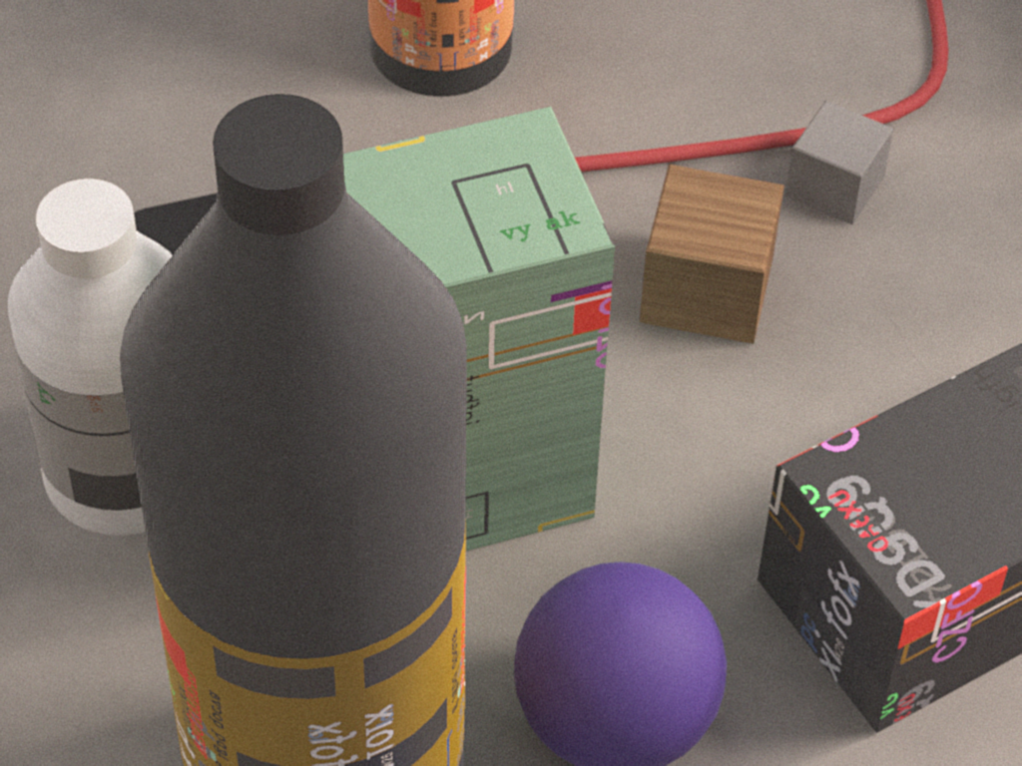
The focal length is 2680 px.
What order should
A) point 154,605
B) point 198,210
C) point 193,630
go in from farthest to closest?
1. point 198,210
2. point 154,605
3. point 193,630

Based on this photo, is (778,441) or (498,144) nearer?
(498,144)

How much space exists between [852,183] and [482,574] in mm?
212

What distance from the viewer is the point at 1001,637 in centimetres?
88.1

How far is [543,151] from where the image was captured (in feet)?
2.750

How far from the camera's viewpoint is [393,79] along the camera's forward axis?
41.53 inches

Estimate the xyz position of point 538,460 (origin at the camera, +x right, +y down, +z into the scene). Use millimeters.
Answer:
(9, 26, 893)

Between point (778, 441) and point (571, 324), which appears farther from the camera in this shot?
point (778, 441)

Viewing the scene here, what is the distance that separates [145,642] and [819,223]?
1.002 ft

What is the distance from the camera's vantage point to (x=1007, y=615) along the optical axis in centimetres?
86.9

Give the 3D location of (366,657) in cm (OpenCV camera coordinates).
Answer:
(-3.9, 7.4, 72.2)

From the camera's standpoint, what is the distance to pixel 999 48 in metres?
1.075

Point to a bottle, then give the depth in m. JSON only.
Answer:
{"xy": [82, 348], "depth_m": 0.848}

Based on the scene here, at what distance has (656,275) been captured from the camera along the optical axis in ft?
3.155

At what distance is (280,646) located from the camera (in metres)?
0.711

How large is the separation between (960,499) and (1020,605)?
4.3 centimetres

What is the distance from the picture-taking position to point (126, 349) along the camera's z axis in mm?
675

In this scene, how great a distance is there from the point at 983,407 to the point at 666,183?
0.157 metres
